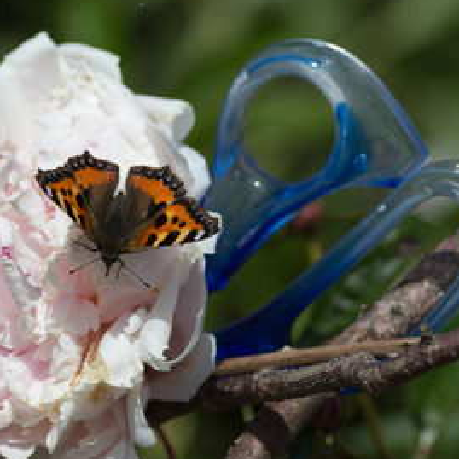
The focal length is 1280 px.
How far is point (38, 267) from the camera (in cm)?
32.0
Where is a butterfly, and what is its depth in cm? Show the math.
Position in the image: (125, 209)
Opposite edges: (36, 181), (219, 231)
Apparent size = √((219 - 36)² + (231 - 181)²) = 190 px
Real size ≈ 4.7 cm
Depth = focal length × real size / apparent size = 1280 × 4.7 / 190 = 31.7 cm
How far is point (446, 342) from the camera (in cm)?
27.5
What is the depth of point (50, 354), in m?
0.318
